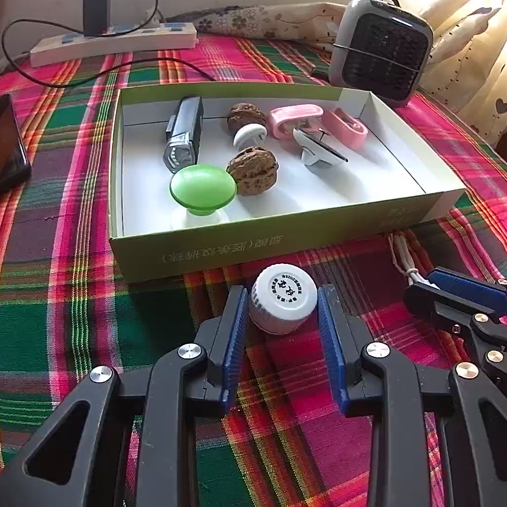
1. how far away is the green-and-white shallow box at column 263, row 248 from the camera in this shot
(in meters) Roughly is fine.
In camera coordinates, the green-and-white shallow box at column 263, row 248 has a depth of 0.15 m.
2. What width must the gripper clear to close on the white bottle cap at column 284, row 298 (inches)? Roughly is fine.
Side to side, the width of the white bottle cap at column 284, row 298 is about 1 in.
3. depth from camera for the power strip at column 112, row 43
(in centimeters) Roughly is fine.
From the viewpoint of this photo, the power strip at column 112, row 43 is 31 cm away.
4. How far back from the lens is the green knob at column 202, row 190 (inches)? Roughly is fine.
The green knob at column 202, row 190 has a depth from the camera of 5 in.
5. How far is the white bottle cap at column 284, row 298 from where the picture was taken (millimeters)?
Relative to the camera, the white bottle cap at column 284, row 298 sits at a depth of 116 mm.
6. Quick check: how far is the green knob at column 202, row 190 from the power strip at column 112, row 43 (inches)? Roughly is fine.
distance from the green knob at column 202, row 190 to the power strip at column 112, row 43 is roughly 14 in
